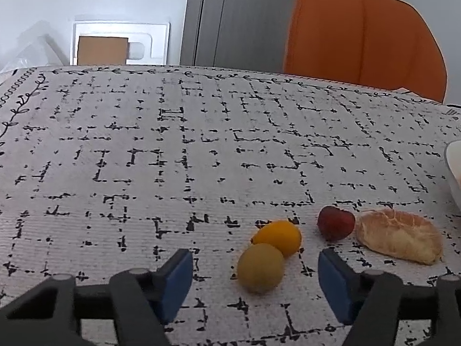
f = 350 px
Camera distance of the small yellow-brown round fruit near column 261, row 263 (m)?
I'd say 0.18 metres.
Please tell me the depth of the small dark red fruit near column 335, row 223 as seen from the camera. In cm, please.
The camera is 23 centimetres from the small dark red fruit near column 335, row 223.
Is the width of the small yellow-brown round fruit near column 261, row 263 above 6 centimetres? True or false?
False.
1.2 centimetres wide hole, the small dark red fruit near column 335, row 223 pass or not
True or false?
False.
